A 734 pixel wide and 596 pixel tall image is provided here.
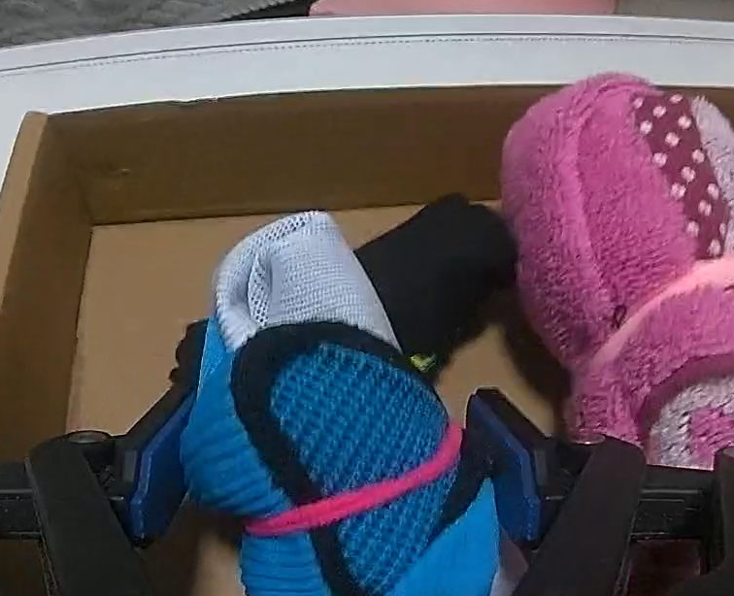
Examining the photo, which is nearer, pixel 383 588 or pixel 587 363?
pixel 383 588

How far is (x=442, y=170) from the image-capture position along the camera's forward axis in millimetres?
222

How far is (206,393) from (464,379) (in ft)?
0.31

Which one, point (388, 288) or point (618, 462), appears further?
point (388, 288)

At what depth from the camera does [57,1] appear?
822 mm

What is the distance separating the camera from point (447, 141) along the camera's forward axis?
0.21 metres

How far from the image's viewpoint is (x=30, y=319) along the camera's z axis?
16.0 centimetres

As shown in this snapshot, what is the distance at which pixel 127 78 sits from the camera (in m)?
0.27

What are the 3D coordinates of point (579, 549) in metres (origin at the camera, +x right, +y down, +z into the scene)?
(0.024, 0.029, 0.076)

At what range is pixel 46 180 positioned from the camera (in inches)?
6.95

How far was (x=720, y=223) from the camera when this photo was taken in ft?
0.50

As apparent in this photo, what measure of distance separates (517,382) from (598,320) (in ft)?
0.16

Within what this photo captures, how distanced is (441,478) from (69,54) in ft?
0.81

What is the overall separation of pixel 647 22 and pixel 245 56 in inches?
7.84

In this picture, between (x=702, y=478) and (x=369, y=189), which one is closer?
(x=702, y=478)

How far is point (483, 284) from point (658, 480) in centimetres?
8.8

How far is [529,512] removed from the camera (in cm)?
10.4

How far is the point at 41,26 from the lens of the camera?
0.84 metres

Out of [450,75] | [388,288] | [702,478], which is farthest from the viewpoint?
[450,75]

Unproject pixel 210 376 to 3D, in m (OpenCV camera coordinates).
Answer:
(-0.027, 0.013, 0.122)

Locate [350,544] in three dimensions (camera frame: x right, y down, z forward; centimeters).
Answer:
(-0.3, 3.9, 11.2)

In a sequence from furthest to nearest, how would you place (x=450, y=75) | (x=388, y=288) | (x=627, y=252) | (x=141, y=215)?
1. (x=450, y=75)
2. (x=141, y=215)
3. (x=388, y=288)
4. (x=627, y=252)

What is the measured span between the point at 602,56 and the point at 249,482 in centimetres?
26.6
